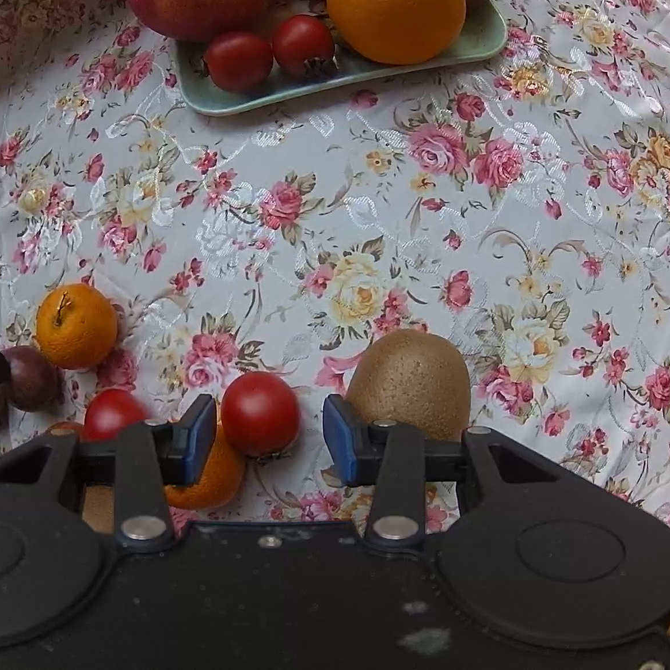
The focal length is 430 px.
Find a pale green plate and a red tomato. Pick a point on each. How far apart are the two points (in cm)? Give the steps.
Pale green plate: pixel (483, 37), depth ≈ 18.5 cm
Red tomato: pixel (259, 411), depth ≈ 16.7 cm
Difference in the image plane ≈ 22.5 cm
Depth difference = 18.5 − 16.7 = 1.8 cm
Total distance = √(difference in the image plane² + depth difference²) = √(22.5² + 1.8²) = 22.6 cm
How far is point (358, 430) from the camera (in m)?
0.100
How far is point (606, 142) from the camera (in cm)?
16.8
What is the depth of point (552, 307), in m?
0.170
